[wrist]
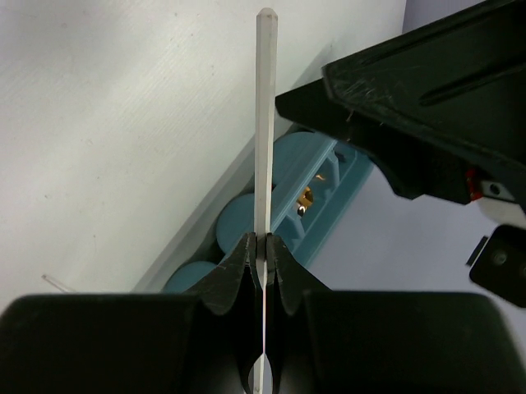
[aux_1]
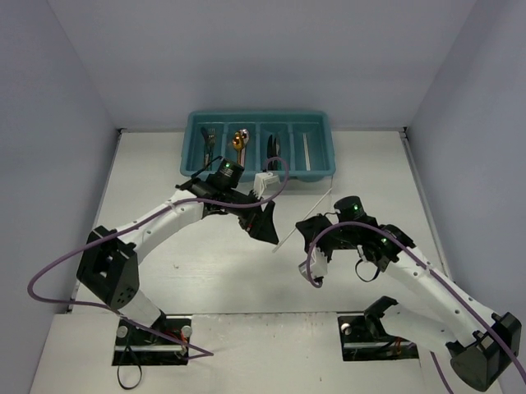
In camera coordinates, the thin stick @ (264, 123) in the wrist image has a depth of 5.1 inches.
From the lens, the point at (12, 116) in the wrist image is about 8.3 inches away.
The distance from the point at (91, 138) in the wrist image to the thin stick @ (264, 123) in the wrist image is 7.6 inches.
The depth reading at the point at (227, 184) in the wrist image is 17.9 inches.
